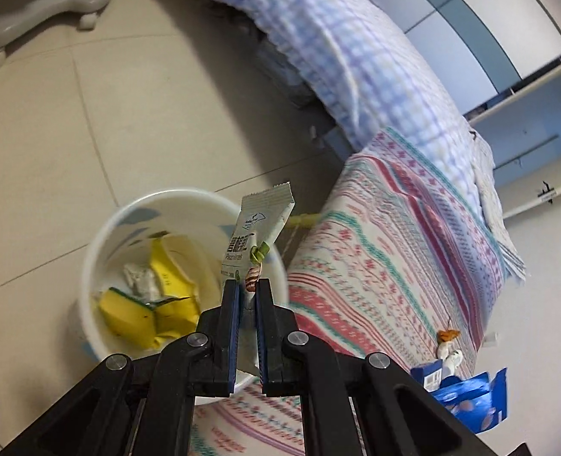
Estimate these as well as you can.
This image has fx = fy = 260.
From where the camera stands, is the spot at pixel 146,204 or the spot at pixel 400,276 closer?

The spot at pixel 146,204 is closest.

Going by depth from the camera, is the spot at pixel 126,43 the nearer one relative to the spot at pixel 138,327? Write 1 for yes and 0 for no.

0

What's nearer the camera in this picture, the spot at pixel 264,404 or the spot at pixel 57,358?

The spot at pixel 264,404 is nearer the lens.

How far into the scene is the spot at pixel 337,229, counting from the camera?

Roughly 33.6 centimetres.

